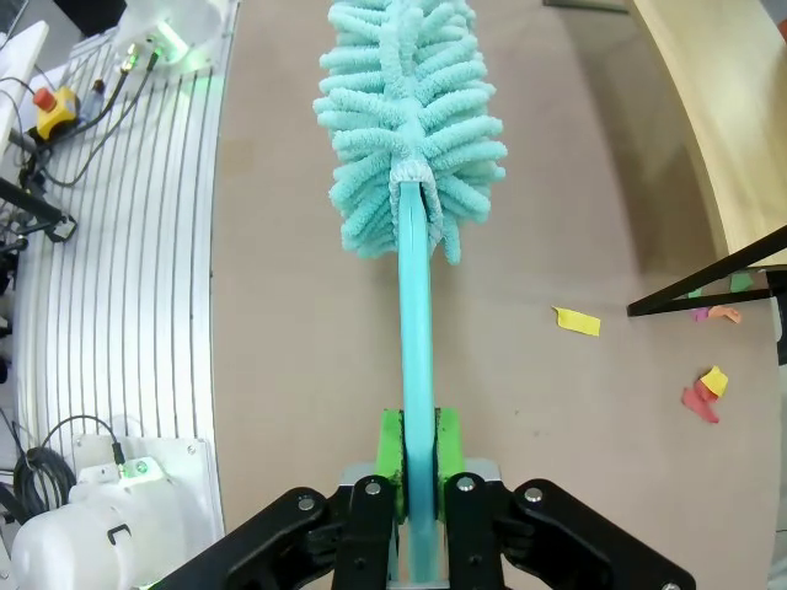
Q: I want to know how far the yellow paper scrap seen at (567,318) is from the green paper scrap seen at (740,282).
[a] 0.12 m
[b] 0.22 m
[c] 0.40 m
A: b
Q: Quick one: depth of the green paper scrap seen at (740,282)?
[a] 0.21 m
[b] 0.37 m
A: b
